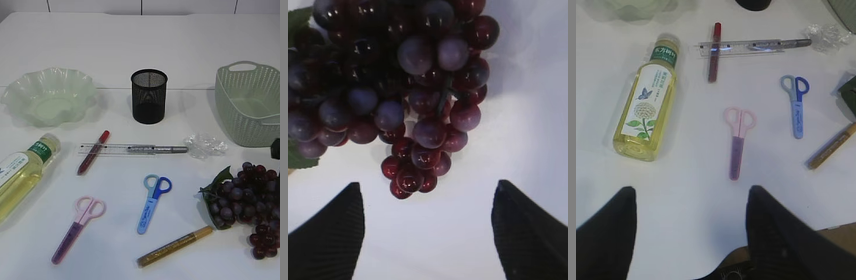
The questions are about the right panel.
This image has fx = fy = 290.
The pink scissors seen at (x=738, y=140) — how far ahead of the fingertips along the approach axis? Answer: roughly 12.3 inches
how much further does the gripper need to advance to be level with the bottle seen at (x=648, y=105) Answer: roughly 10.6 inches
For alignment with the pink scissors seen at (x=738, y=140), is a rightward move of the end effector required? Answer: yes
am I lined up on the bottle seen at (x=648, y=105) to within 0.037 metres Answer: no
